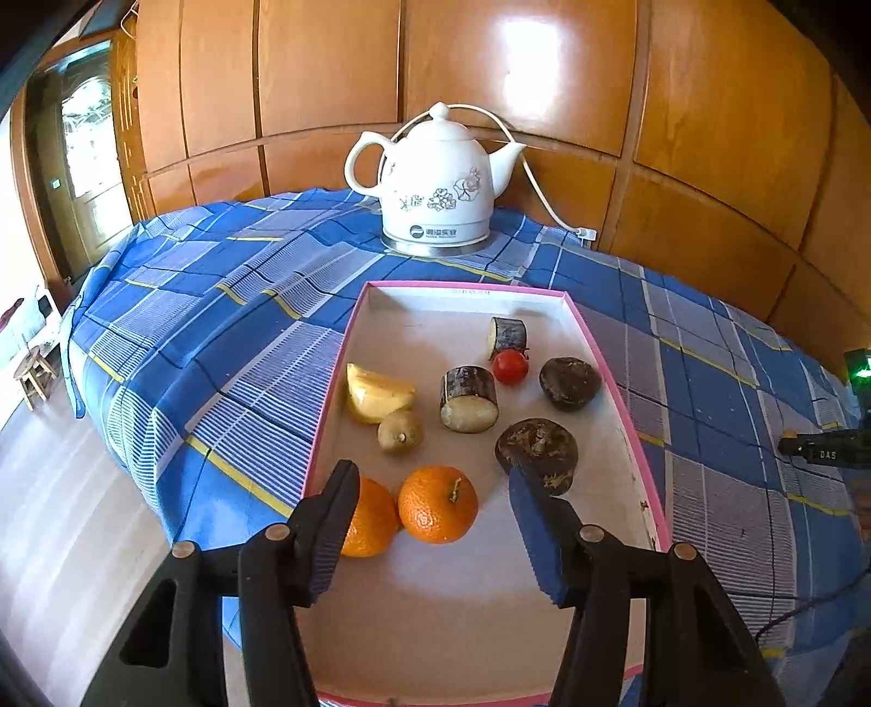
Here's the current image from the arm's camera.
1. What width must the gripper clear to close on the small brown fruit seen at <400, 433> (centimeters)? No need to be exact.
approx. 3 cm
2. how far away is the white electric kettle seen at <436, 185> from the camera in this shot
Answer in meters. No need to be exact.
approx. 0.34 m
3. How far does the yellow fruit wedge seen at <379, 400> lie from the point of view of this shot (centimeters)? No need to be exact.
approx. 20 cm
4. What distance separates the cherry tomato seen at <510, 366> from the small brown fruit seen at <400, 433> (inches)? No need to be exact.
approx. 4 in
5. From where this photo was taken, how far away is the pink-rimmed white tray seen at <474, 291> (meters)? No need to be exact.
approx. 0.29 m
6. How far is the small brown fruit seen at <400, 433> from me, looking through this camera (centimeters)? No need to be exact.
approx. 19 cm
